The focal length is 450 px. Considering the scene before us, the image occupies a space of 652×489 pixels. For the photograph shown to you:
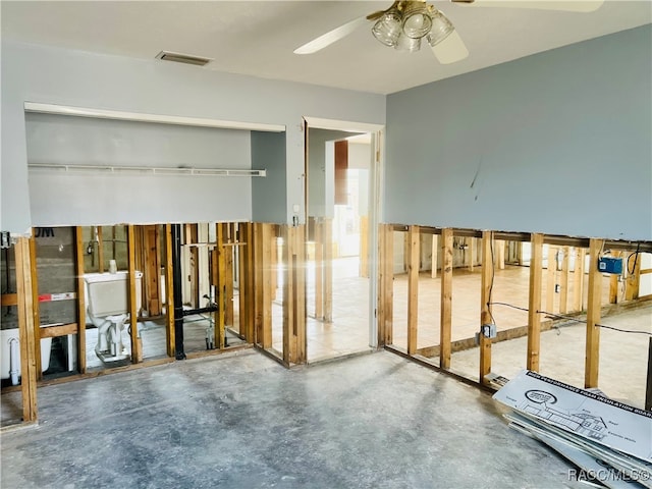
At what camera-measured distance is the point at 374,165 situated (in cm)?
467

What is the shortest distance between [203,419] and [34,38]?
277 centimetres

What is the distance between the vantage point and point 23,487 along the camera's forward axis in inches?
95.7

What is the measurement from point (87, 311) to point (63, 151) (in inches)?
65.5

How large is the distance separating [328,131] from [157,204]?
242cm

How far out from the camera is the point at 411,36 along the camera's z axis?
1.92 meters

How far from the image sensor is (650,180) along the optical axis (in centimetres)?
271

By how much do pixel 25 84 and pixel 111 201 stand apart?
1163 millimetres

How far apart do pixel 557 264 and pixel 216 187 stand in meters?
4.84

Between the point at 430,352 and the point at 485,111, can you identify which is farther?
the point at 430,352

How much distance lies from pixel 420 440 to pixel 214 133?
327 centimetres

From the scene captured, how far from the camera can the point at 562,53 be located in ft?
10.1

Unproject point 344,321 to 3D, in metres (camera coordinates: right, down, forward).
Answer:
(0.25, 1.00, 5.93)

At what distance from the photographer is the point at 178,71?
3576mm

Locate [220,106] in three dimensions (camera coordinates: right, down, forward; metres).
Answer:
(-0.88, -1.15, 3.79)

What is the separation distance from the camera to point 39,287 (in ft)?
12.7

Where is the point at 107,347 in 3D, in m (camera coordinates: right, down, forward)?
(-2.16, 1.02, 4.50)

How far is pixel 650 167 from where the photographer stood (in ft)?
8.89

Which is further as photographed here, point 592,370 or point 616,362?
point 616,362

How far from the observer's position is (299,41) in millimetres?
3006

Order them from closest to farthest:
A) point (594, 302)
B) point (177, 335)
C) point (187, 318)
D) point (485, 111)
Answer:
point (594, 302)
point (485, 111)
point (177, 335)
point (187, 318)

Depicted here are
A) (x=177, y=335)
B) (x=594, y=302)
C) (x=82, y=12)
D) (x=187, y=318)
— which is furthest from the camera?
(x=187, y=318)
